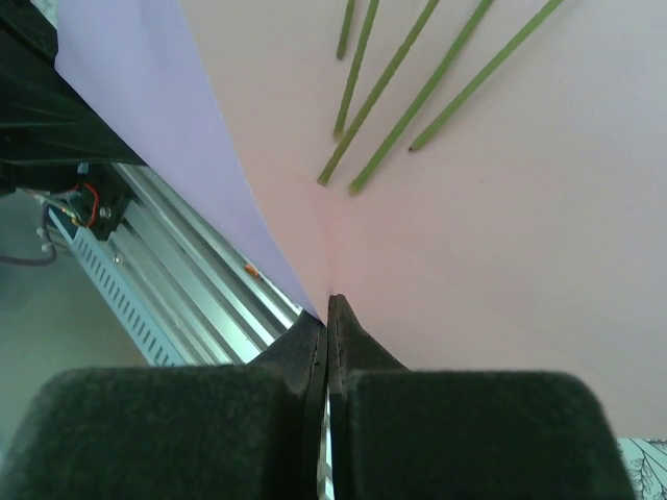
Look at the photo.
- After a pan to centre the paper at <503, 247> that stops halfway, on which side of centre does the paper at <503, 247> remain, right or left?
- Right.
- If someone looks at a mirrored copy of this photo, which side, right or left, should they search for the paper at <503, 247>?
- Left.
